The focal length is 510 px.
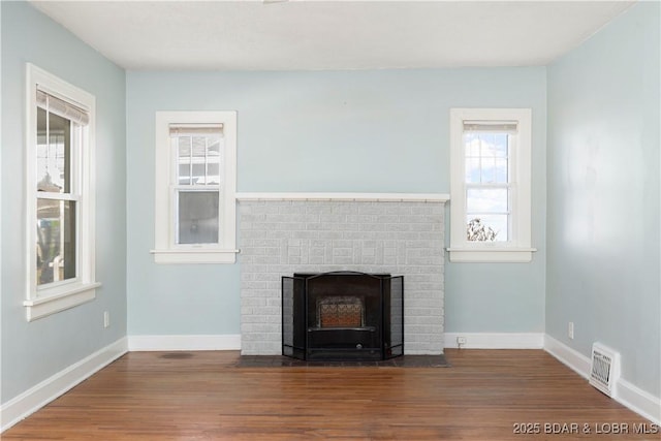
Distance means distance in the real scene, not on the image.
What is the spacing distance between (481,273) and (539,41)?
2091mm

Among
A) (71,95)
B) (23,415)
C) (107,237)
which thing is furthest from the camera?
(107,237)

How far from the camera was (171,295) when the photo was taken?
16.0ft

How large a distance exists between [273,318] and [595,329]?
2.63m

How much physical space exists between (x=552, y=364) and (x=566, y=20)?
108 inches

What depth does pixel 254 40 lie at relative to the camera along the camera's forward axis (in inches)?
158

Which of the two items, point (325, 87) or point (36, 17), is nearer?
point (36, 17)

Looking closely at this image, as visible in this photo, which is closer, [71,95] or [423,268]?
[71,95]

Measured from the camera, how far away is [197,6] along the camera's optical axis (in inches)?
133

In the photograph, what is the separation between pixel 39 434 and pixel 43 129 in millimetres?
1987

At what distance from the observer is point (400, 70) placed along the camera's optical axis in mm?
4836

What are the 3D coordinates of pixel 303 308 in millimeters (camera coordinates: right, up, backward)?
(-240, -768, -4484)

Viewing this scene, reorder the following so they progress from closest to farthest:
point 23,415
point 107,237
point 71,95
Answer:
1. point 23,415
2. point 71,95
3. point 107,237

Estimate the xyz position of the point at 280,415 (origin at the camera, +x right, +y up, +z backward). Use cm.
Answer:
(-31, -123, -322)

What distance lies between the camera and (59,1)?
3275mm

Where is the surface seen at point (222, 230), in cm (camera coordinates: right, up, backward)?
(-103, -10, -489)

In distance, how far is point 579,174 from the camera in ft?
13.4

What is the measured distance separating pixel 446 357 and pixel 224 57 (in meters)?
3.27

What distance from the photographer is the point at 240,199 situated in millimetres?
4598

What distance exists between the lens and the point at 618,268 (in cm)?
353

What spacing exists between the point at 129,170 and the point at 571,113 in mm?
3974

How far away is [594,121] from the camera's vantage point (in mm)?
3873

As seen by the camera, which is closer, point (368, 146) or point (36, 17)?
point (36, 17)
